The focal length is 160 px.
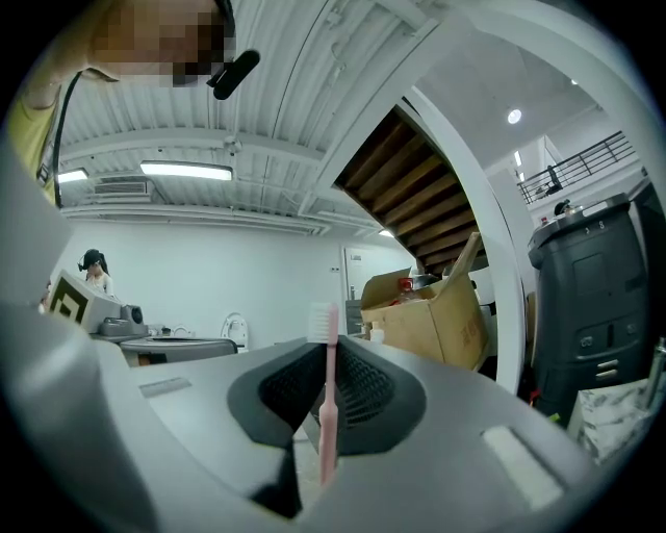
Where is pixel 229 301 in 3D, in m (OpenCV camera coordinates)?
(-1.668, 0.628, 2.219)

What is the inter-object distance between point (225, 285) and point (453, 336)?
2.84 metres

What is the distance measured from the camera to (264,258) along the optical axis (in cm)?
266.1

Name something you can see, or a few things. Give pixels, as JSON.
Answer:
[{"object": "pink toothbrush", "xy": [329, 407]}]

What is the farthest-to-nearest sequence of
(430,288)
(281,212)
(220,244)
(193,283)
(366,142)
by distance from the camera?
(281,212) > (220,244) > (193,283) > (366,142) > (430,288)

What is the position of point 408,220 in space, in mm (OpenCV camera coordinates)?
(1088, -612, 2122)

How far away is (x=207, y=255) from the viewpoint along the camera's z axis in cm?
222.7

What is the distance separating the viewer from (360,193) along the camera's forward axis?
6.918 ft

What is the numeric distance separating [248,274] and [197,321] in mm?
1124

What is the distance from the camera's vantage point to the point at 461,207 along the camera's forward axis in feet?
5.20

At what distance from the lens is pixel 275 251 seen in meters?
2.77

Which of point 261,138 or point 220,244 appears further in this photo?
point 220,244

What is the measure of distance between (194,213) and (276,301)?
6.484 feet

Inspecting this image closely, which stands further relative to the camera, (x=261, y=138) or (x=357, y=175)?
(x=357, y=175)

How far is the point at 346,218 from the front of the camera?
2764mm

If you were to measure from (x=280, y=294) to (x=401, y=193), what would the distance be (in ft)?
7.91

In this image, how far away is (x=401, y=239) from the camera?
2371mm

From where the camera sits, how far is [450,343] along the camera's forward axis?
1.604ft
